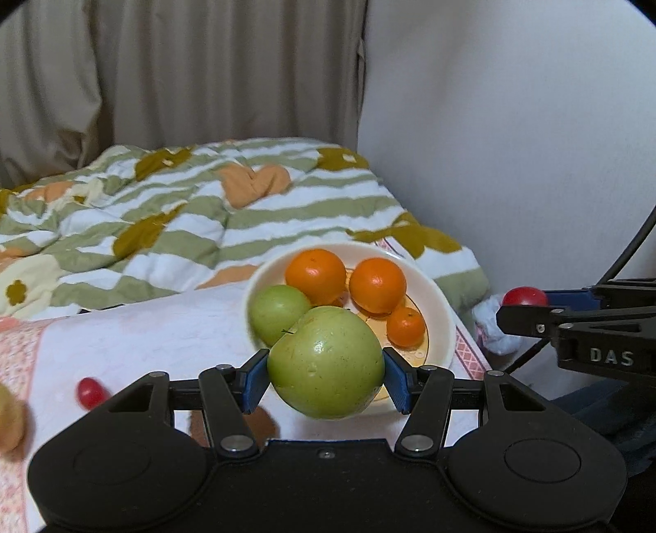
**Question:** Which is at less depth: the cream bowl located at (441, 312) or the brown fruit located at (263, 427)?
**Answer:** The brown fruit is nearer.

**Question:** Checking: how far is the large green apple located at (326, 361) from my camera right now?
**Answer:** 11.6 centimeters.

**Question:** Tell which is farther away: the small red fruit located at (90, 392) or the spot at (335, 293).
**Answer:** The spot at (335, 293) lies farther out.

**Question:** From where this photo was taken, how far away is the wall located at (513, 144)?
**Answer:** It's 57.9 centimeters away.

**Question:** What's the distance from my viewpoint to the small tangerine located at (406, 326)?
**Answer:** I'd estimate 26.8 centimeters.

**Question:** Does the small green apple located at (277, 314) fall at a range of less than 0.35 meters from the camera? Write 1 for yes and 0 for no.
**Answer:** 1

